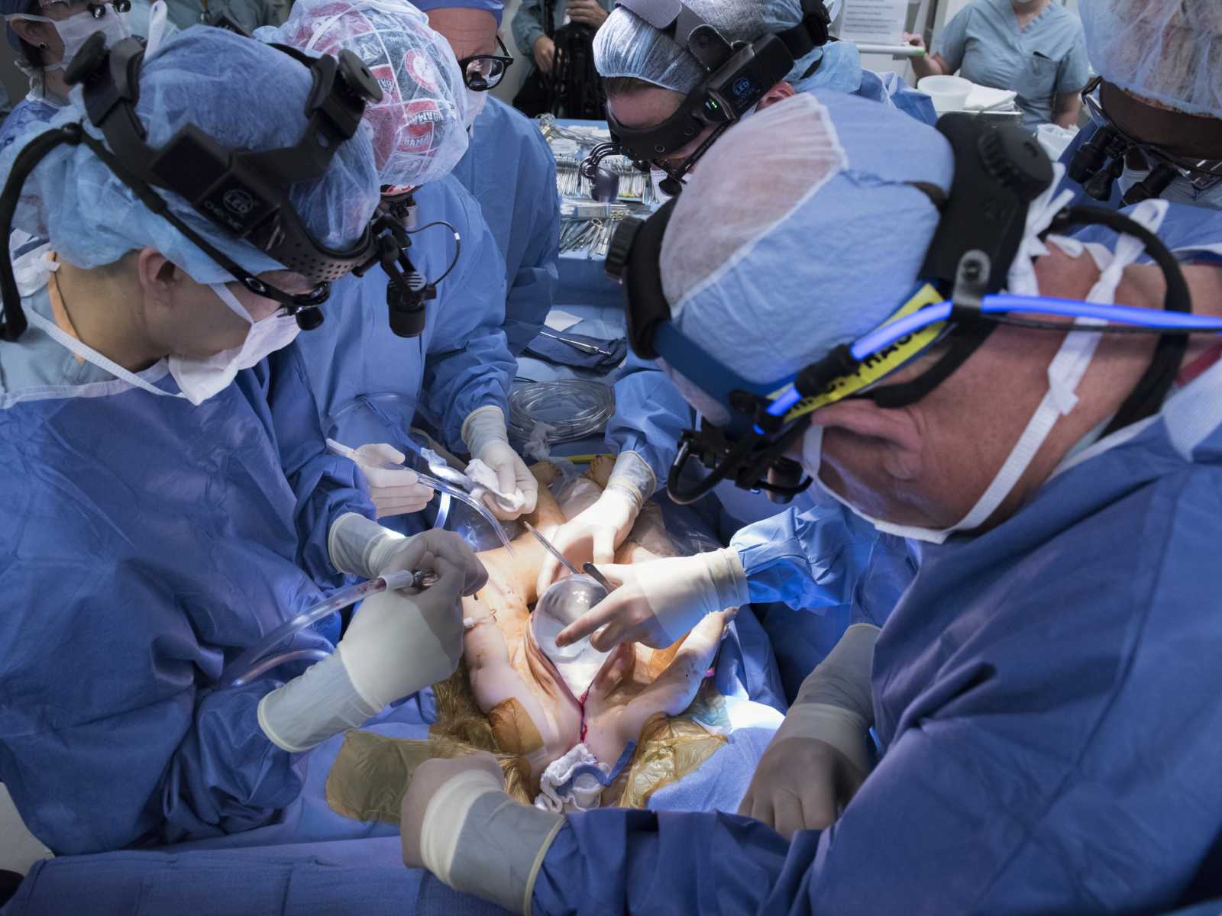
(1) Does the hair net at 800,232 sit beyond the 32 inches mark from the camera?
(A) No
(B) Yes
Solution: A
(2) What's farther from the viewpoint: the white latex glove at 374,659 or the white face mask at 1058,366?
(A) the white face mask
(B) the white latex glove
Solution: B
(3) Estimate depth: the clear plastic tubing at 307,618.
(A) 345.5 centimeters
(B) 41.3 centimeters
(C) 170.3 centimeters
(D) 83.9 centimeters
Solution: D
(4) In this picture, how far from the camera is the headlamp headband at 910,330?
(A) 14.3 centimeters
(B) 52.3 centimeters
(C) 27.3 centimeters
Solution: B
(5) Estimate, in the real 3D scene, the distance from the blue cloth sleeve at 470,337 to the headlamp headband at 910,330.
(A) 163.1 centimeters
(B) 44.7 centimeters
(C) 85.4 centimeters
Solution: C
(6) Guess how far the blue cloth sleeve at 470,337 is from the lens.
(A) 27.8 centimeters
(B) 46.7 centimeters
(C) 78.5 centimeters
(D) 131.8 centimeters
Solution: D
